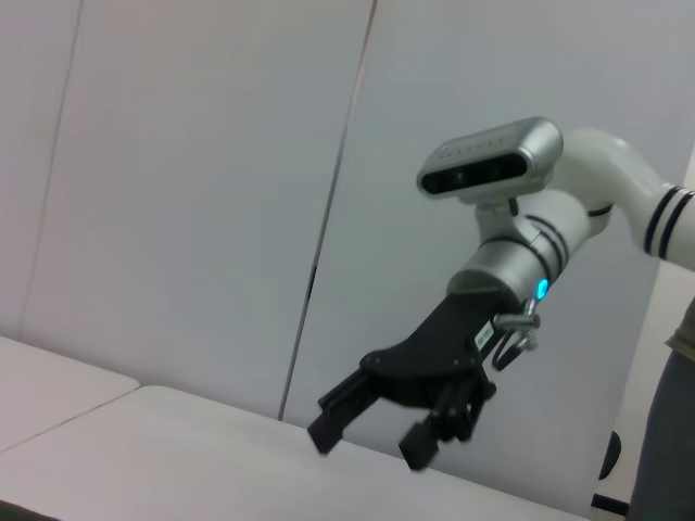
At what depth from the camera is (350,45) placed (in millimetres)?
804

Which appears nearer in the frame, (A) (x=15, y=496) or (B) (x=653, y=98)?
(A) (x=15, y=496)

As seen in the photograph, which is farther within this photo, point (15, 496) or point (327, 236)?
point (327, 236)

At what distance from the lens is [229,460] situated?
2.302ft

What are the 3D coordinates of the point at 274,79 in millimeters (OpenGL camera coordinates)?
(-82, 231, -828)

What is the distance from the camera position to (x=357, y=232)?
82.1cm

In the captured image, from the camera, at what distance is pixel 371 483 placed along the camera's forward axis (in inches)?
28.59

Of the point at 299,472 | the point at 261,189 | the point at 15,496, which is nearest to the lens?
the point at 15,496

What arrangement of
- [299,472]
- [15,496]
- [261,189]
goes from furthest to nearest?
[261,189]
[299,472]
[15,496]

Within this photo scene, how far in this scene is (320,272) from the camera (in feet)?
2.742

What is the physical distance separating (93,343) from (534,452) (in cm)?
59.1

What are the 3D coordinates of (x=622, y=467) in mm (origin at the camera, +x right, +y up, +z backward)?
(1069, -767, -2525)

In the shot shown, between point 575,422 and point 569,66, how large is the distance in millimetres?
412

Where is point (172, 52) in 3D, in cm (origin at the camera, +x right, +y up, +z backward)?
(-21.5, 27.3, -85.6)

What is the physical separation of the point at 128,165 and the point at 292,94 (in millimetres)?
241

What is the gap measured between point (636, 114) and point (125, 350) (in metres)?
0.698

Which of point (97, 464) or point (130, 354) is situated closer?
point (97, 464)

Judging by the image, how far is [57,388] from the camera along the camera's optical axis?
0.794m

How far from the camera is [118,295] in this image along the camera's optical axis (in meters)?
0.896

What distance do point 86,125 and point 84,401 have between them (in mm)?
365

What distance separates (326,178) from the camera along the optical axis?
0.824m

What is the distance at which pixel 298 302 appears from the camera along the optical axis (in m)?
0.845

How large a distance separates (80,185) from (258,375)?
0.351 metres
